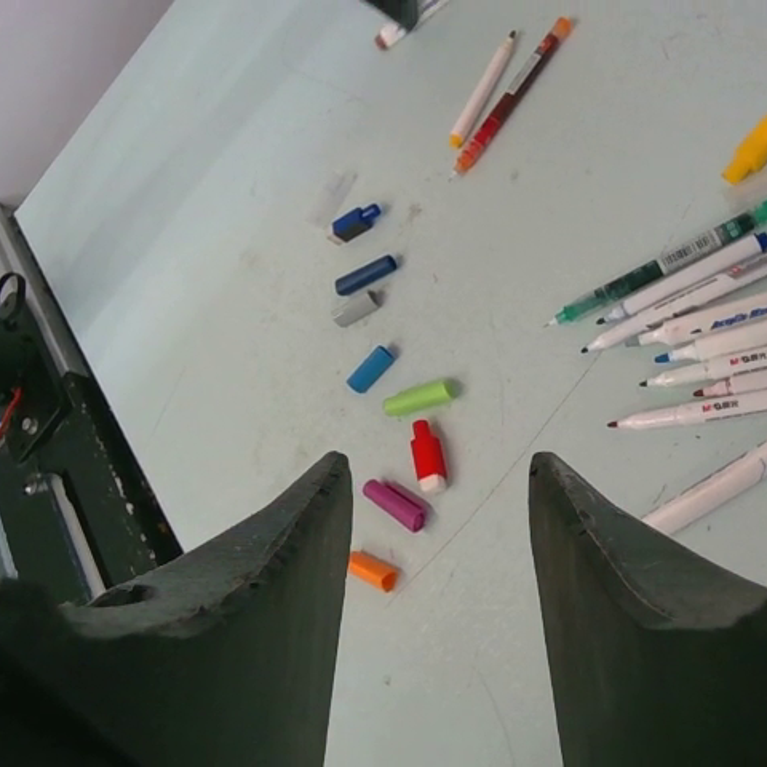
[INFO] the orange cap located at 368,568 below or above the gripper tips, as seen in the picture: Below.
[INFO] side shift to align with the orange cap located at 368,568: Left 1.5 inches.
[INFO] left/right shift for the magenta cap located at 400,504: Left 0.8 inches.
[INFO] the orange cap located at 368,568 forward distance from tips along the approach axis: 3.0 inches.
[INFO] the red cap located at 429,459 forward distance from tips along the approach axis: 4.7 inches.
